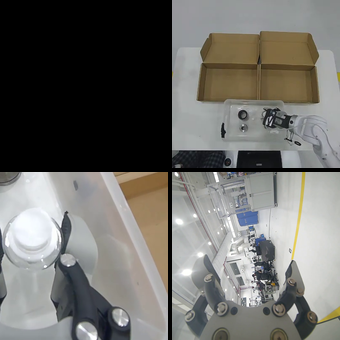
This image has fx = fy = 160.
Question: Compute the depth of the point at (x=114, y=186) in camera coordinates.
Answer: The camera sees the point at (x=114, y=186) at a depth of 10.9 cm.

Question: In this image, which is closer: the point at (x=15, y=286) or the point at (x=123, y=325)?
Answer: Comparing how far the point at (x=15, y=286) and the point at (x=123, y=325) are from the camera, the nearer is the point at (x=123, y=325).

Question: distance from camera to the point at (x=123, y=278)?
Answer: Measured from the camera, the point at (x=123, y=278) is 14.4 cm away.

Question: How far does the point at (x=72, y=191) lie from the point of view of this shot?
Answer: In camera coordinates, the point at (x=72, y=191) has a depth of 16.2 cm.

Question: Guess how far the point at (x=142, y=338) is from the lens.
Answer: The distance from the camera to the point at (x=142, y=338) is 12.9 cm.

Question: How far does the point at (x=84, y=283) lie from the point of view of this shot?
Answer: The point at (x=84, y=283) appears at a camera distance of 8.4 cm.

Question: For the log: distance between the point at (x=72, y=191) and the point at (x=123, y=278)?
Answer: The point at (x=72, y=191) and the point at (x=123, y=278) sit about 9.7 cm from each other.

